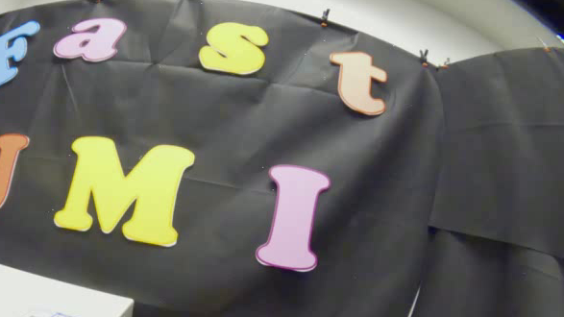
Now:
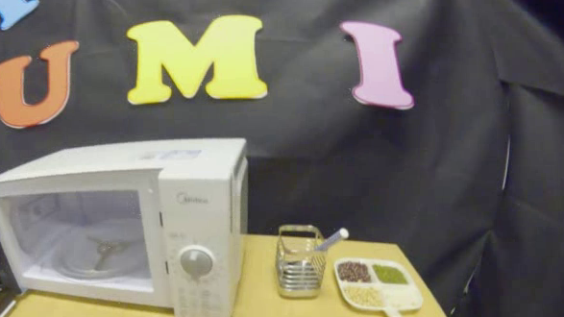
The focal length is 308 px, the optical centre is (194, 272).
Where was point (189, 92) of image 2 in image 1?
[107, 228]
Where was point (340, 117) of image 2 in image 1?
[237, 277]
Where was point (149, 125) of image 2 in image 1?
[68, 251]
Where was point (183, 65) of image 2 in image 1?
[109, 196]
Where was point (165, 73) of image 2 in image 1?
[92, 201]
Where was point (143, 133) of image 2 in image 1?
[61, 259]
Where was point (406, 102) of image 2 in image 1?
[309, 264]
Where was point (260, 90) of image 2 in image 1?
[170, 239]
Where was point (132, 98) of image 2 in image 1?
[57, 220]
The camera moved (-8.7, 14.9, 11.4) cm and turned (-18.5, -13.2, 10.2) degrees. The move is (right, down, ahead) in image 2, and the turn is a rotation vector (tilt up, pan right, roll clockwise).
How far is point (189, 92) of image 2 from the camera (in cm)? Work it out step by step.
In image 1: (107, 228)
Lens distortion: too large to triangulate
Estimated depth ≈ 66.7 cm
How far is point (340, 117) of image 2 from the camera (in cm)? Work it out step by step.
In image 1: (237, 277)
Lens distortion: too large to triangulate
Estimated depth ≈ 60.5 cm
